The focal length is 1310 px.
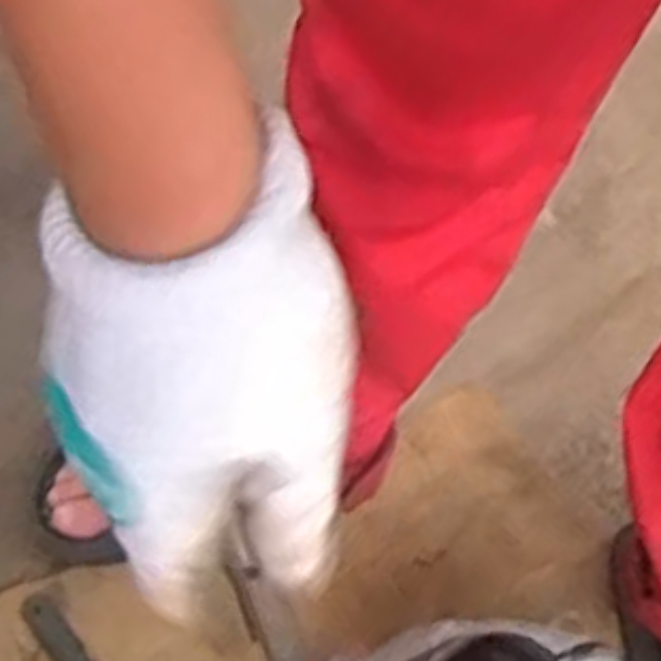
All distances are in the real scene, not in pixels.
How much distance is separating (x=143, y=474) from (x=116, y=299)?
0.149 ft

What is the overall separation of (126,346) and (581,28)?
41.7 cm

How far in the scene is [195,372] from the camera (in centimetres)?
32.3

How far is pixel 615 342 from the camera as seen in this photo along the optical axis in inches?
44.40

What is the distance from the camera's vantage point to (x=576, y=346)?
3.650 feet

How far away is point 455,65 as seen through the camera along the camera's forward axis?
678 millimetres

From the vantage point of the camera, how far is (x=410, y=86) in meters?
0.69

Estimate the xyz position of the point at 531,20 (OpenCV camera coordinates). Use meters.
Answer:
(0.098, -0.149, 0.650)

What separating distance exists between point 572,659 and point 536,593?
0.25m

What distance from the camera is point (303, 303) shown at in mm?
329

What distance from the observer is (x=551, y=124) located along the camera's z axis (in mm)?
737

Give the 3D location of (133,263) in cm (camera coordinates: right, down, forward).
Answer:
(-4.7, -1.6, 32.2)

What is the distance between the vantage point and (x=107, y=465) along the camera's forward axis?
343 mm

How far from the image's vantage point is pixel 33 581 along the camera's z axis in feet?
3.07

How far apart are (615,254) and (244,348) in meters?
0.88

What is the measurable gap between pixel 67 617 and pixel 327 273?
63.3cm

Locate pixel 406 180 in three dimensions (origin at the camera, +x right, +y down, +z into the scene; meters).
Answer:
(0.043, -0.083, 0.743)
